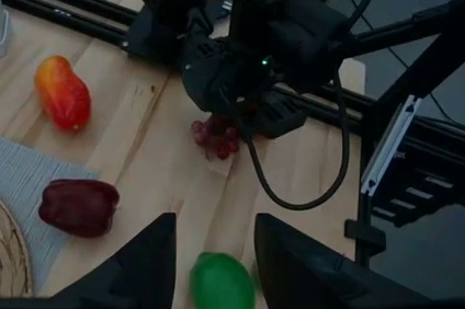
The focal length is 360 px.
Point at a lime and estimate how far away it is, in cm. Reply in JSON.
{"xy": [220, 292], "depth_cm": 36.9}
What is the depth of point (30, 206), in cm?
43.2
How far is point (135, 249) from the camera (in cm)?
7.9
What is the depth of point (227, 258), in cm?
39.3
